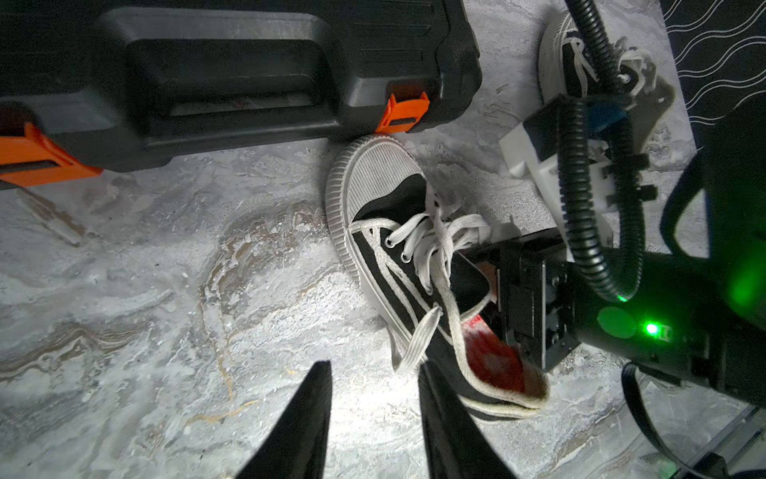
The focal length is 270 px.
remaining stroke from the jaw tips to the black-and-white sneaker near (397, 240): 4.3 inches
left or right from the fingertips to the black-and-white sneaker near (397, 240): right
